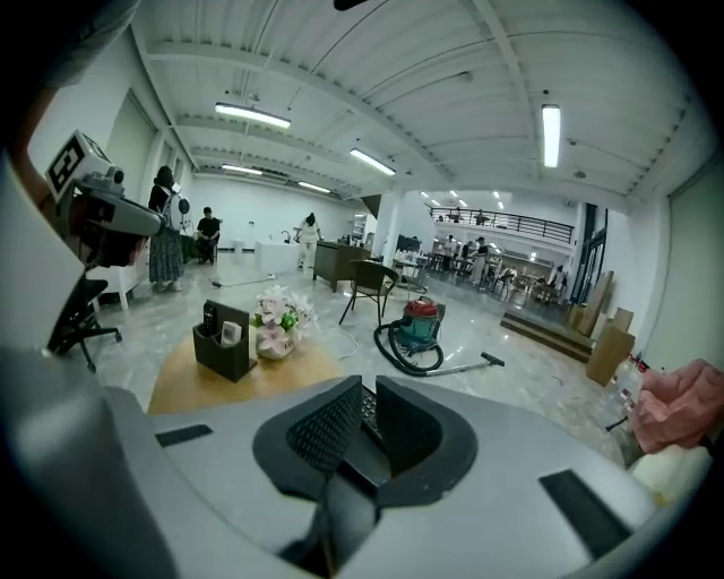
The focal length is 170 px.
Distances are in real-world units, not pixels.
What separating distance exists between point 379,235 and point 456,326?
400.4 cm

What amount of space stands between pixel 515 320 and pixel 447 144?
3406 mm

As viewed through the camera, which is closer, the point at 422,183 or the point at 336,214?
the point at 422,183

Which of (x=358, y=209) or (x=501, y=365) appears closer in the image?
(x=501, y=365)

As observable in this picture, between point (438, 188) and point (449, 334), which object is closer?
point (449, 334)

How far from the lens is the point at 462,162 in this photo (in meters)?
2.66

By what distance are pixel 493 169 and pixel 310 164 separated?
4545 mm

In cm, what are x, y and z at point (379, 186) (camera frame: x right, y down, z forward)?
(46.3, -339.6, 497.1)

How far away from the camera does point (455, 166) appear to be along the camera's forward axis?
9.566 ft

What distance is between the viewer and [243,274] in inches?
109.91

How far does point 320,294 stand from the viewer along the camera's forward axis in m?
2.46

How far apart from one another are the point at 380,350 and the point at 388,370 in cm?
23.3

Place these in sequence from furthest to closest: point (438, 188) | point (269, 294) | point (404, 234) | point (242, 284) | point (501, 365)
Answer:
point (404, 234), point (438, 188), point (242, 284), point (501, 365), point (269, 294)

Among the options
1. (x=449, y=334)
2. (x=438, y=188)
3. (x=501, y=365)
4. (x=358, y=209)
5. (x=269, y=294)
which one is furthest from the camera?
(x=358, y=209)

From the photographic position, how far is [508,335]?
2107 mm

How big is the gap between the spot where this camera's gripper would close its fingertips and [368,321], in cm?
181.0

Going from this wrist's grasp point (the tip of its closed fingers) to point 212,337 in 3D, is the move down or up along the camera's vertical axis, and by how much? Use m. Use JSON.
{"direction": "down", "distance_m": 0.058}

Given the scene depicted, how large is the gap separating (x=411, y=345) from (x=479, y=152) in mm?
3396

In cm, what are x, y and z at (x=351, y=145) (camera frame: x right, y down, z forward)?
(-29.0, -307.1, 293.3)

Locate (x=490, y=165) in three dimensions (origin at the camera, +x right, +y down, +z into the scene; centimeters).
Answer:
(241.2, -243.0, 240.2)

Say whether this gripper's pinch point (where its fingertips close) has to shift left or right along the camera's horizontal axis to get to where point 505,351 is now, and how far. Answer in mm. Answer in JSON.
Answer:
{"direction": "right", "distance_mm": 1659}

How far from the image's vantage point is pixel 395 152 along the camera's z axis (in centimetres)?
292.1

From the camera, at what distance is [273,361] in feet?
1.46

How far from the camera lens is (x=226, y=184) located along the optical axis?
13.172 ft

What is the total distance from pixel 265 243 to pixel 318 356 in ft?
10.90

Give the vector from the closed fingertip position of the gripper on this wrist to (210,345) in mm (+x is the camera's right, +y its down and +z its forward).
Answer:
(-373, 80, 220)

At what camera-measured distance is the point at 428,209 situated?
5185mm
